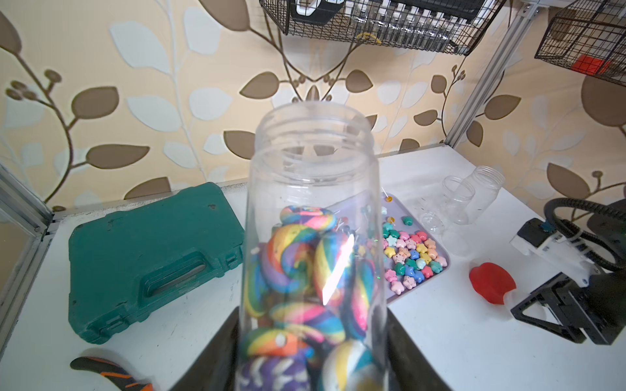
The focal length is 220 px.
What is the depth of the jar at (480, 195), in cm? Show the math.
Actual size ~ 8.1 cm
Opposite edges: (464, 179), (490, 204)
Size in the image = sqrt((490 - 464)**2 + (204 - 179)**2) = 36 px
Depth = focal length * actual size / size in the image = 220 * 8.1 / 36 = 49.5 cm
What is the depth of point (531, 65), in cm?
61.5
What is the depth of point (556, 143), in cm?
59.7
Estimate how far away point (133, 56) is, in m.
0.358
